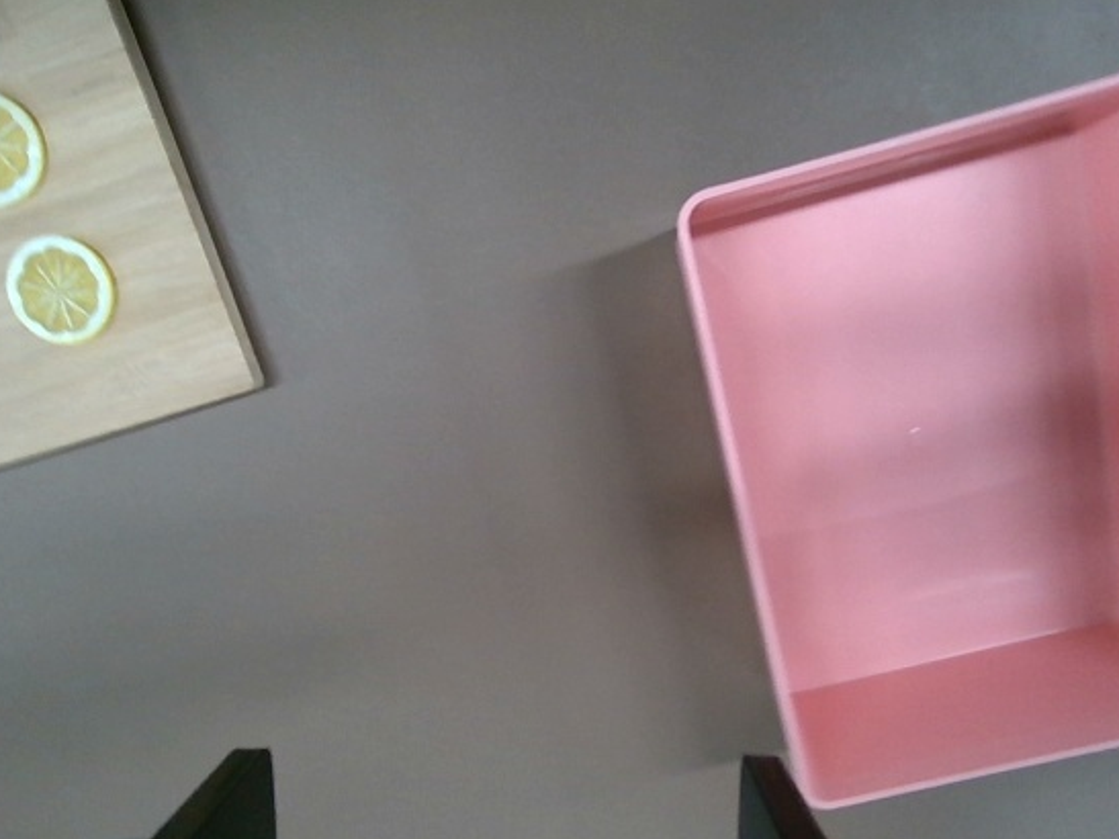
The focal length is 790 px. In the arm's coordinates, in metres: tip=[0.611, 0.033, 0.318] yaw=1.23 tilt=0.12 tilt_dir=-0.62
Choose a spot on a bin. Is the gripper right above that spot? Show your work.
Bin: pixel (927, 500)
Where the gripper would land: (559, 459)
Offset right in the picture ≈ 0.222 m
Offset up in the picture ≈ -0.025 m
Picture right, in the arm's axes = (cos(yaw), sin(yaw)) = (cos(1.23), sin(1.23)) = (0.334, 0.942)
Picture up, in the arm's axes = (-sin(yaw), cos(yaw)) = (-0.942, 0.334)
Move = offset right × picture right + offset up × picture up = 0.222 × (0.334, 0.942) + (-0.025) × (-0.942, 0.334) = (0.098, 0.201) m
Target = tip + move = (0.611, 0.033) + (0.098, 0.201) = (0.709, 0.234) m
Distance to move = √(0.098² + 0.201²) = 0.224 m
Lined up (within 0.02 m)? 0.224 ≥ 0.02, so no
